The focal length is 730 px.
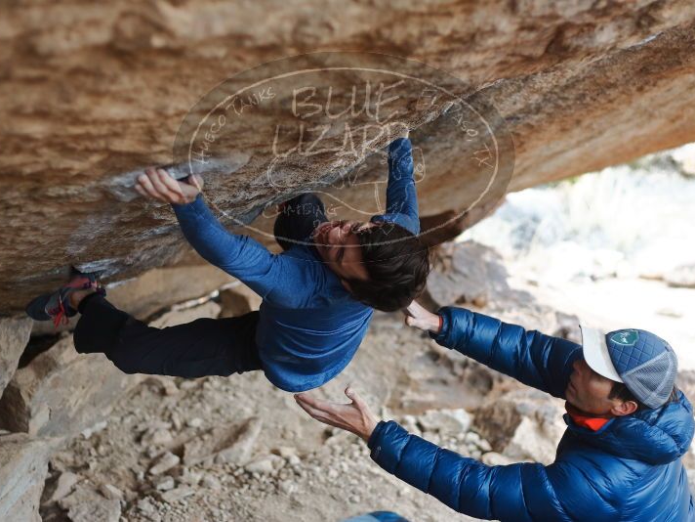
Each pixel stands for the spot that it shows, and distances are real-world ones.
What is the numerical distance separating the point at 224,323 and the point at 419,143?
110 cm

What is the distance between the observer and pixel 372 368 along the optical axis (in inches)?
199

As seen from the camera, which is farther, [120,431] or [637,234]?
[637,234]

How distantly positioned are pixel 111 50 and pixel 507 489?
5.40 ft

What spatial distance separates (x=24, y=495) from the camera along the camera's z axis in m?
3.10

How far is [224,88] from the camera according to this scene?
5.30 feet

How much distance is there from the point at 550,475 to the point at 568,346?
20.1 inches

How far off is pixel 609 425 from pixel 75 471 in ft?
8.77

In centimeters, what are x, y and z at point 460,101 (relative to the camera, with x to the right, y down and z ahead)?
(37, -52, 240)

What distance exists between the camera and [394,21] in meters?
1.53

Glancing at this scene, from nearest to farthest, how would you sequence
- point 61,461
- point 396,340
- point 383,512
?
1. point 383,512
2. point 61,461
3. point 396,340

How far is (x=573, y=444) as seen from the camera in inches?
92.1

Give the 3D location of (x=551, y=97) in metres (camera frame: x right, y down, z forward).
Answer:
(0.87, -0.69, 3.11)

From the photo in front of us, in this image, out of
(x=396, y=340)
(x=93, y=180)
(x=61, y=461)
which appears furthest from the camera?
(x=396, y=340)

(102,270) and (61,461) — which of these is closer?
(102,270)

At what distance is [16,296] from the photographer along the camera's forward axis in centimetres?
288

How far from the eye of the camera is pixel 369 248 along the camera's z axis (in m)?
2.04

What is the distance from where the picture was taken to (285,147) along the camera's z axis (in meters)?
2.09

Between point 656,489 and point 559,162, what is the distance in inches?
95.5

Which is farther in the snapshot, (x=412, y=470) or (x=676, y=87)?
(x=676, y=87)

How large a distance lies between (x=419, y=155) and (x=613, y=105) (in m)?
0.93

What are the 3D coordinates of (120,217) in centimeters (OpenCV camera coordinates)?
(-69, -13, 223)

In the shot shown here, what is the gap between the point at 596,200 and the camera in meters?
10.6
